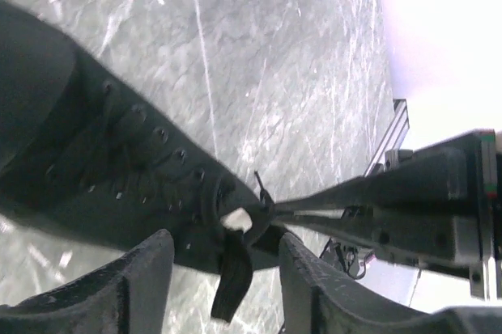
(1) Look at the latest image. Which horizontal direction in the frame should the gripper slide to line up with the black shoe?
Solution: Left
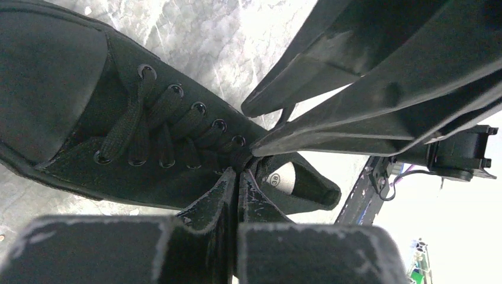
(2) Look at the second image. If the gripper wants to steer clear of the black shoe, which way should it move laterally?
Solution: Right
